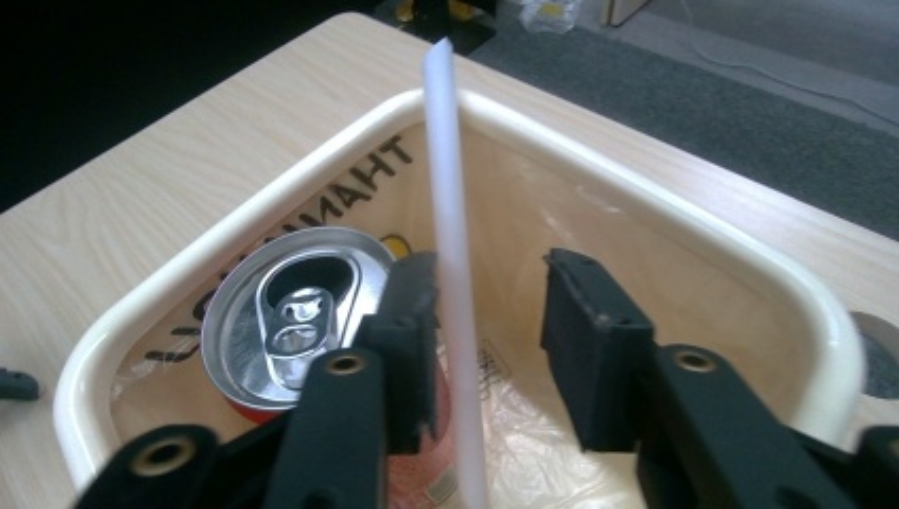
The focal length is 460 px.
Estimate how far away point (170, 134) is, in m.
0.419
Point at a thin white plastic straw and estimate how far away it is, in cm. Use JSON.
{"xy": [442, 109], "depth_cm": 13.4}
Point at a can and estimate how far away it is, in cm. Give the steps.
Pixel: (291, 302)
Opposite edges: (219, 387), (359, 231)
Size in pixels = √((359 - 219)² + (387 - 231)²) = 210 px
True size ≈ 5.3 cm
Depth = focal length · true size / size in pixels = 460 · 5.3 / 210 = 11.6 cm
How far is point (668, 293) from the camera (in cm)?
14.9
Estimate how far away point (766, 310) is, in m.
0.119
